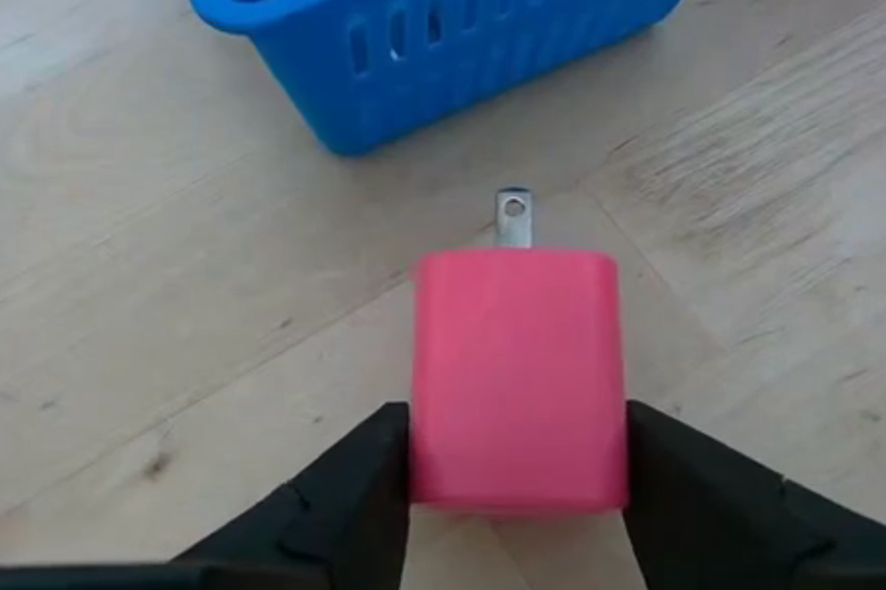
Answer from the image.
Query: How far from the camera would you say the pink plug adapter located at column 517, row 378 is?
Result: I'd estimate 3.6 inches.
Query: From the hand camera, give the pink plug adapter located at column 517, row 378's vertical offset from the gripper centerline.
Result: That's 0.6 inches up, gripper frame.
